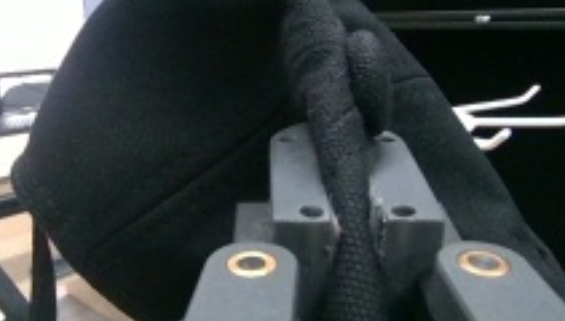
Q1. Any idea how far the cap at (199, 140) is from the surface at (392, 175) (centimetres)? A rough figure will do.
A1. Around 6 centimetres

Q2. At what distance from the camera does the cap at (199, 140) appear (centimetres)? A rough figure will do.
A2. Around 14 centimetres

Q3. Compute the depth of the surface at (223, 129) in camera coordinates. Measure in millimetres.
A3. Around 141 millimetres

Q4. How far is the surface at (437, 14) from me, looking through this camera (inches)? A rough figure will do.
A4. Around 48 inches

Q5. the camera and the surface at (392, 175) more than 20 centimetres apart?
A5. Nope

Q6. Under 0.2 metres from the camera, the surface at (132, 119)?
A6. Yep

